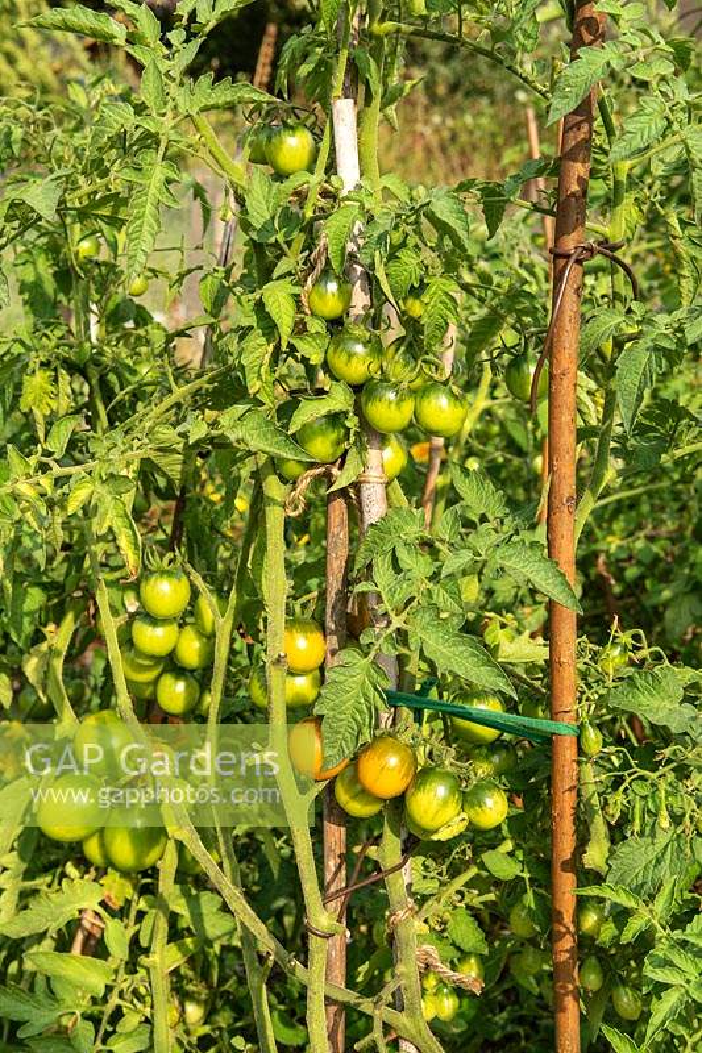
<question>how far behind the green tomato leaf located at [351, 703], depth-wise, is the cluster of green tomatoes located at [169, 644]? (in centimetres) No need to be exact.</question>
<answer>25</answer>
<question>What's the straight distance from the green tomato leaf located at [351, 703] over to the green plastic tie located at [489, 718]? (in centimetres) No need to be exact.</question>
<answer>15</answer>
<question>60 centimetres — is the green plastic tie located at [489, 718] closer than that to the camera?</question>
<answer>No</answer>
<question>What is the true 3D distance from the cluster of green tomatoes located at [169, 644] to the wooden stake located at [331, 807]? (in centimetres) No need to be exact.</question>
<answer>21</answer>
<question>How far into the scene is the wooden stake located at [331, 807], counting from the camera? (in centimetres) No need to be exact.</question>
<answer>143</answer>
